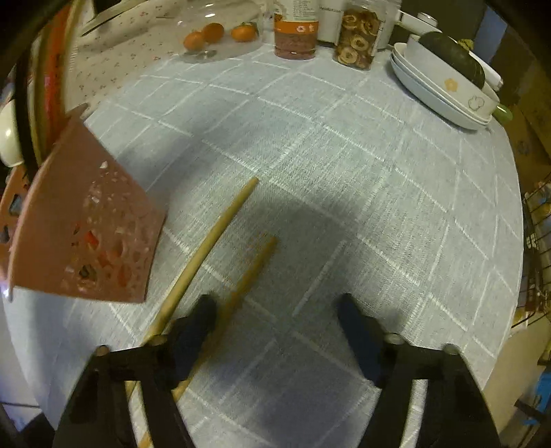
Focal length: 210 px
Question: I'm wondering how far the spot at pixel x=424, y=116 is from the spot at pixel x=348, y=240. Report lengths in mm. Just the number.
Answer: 194

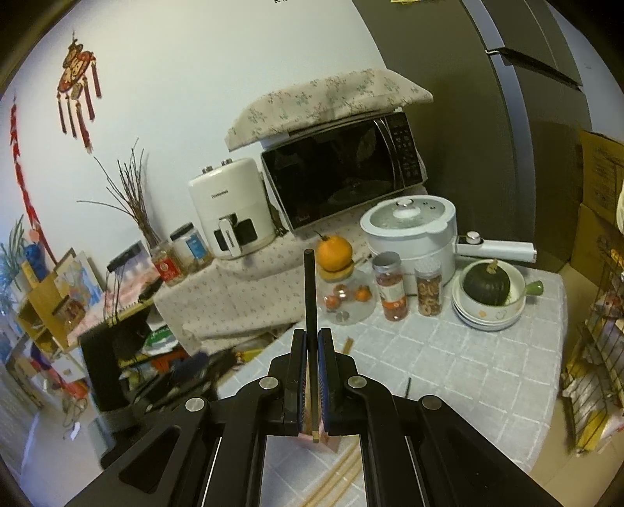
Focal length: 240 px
Question: I'm wondering how far the spot at pixel x=340, y=222 is from the spot at pixel x=447, y=352. Report lengths in mm. Just the number.
Answer: 486

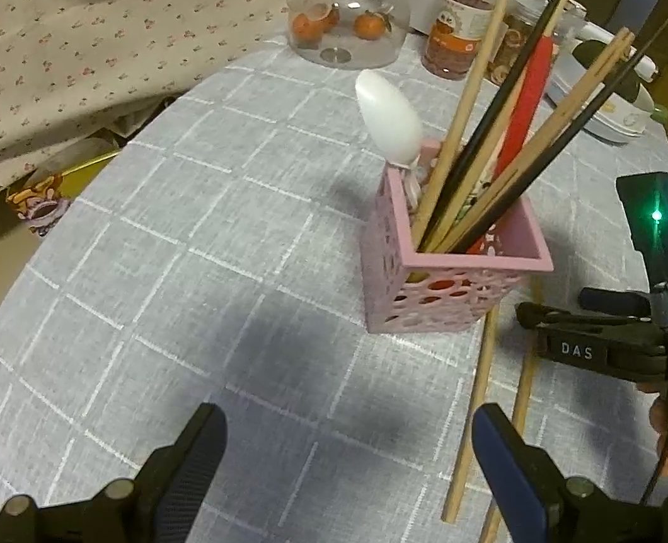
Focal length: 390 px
Question: I'm wondering how far the spot at pixel x=589, y=207 is from the spot at pixel x=464, y=139. Report lengths in mm. Just the number.
Answer: 146

